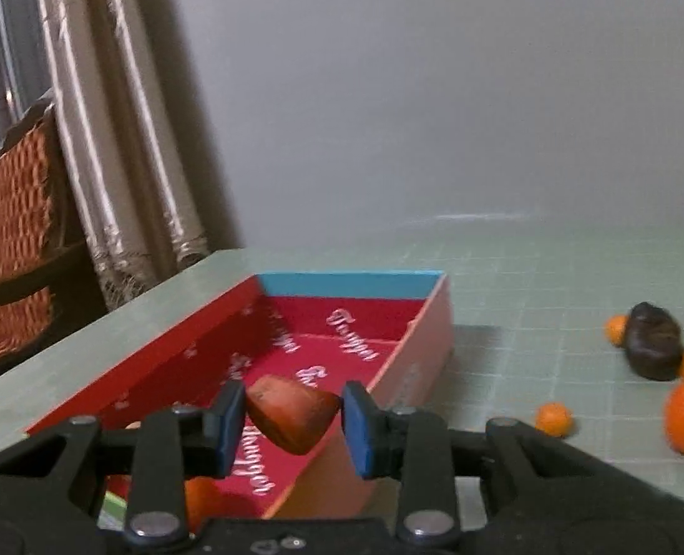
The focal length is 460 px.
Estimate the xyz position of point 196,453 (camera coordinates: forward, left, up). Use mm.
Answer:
(89, 30, -37)

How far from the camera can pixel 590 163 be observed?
1.527 feet

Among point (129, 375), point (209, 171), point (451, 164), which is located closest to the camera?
point (129, 375)

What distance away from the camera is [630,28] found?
0.379 m

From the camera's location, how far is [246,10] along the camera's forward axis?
1.994 ft

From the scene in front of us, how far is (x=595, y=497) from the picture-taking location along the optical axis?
0.059m

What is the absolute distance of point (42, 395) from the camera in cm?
36.2

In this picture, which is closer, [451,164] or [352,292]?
[352,292]

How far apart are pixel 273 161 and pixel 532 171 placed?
38.3 centimetres

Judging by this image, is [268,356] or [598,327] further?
[268,356]

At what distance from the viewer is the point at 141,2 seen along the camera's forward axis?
0.697m

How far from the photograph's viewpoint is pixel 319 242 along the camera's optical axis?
2.308 feet

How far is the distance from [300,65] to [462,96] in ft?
0.773

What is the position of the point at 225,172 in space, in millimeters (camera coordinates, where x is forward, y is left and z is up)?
(751, 193, 178)

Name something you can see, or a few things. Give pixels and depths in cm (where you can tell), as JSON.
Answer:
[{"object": "reddish-orange wedge-shaped fruit", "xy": [290, 411]}, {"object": "orange fruit", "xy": [203, 500], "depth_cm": 18.8}, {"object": "red-lined box", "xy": [421, 338], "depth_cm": 26.0}]

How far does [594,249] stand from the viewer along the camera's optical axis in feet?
1.408

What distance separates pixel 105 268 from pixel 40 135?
36.7 cm

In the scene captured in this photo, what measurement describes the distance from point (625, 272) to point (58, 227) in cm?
92.8
